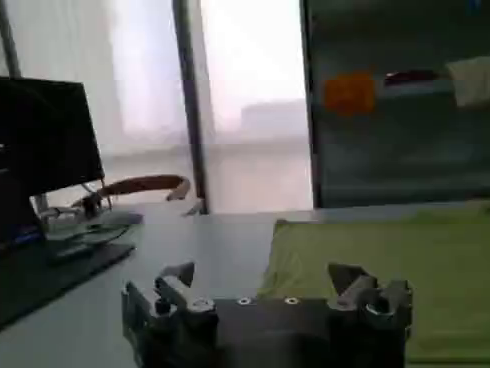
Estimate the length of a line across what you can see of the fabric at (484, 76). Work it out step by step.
Real span ≈ 15.5 cm
Opposite edges: (481, 57), (489, 101)
Span in pixels = √((489 - 481)² + (101 - 57)²) = 45 px
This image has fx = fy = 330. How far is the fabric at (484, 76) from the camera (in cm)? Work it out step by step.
Depth = focal length × real span / span in pixels = 330 × 15.5 / 45 = 113.7 cm
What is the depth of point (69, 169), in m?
1.01
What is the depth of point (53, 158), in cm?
96.7
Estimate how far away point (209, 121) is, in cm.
196.1
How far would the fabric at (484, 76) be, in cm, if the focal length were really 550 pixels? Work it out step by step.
Depth = focal length × real span / span in pixels = 550 × 15.5 / 45 = 189.4 cm
